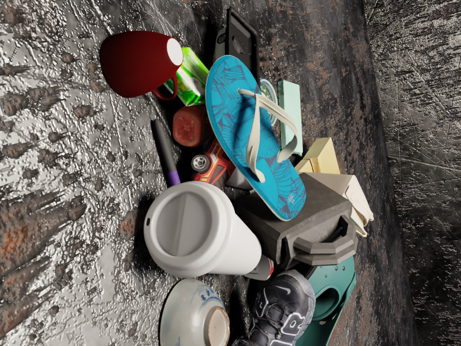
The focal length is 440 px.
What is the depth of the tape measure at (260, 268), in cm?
84.8
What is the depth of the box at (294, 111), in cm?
116.9
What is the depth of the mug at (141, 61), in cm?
60.0
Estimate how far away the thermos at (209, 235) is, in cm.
66.9
